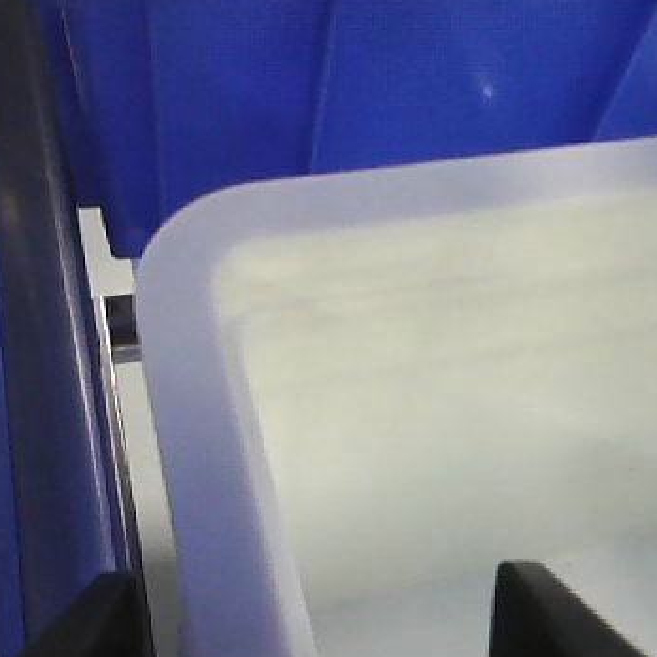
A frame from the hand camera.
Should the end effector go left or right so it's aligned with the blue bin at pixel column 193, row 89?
Left, as far as I can tell.
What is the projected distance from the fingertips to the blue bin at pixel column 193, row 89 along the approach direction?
That'd be 282 mm.
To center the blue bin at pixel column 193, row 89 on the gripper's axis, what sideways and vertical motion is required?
Go 44 mm to the left and 49 mm up.
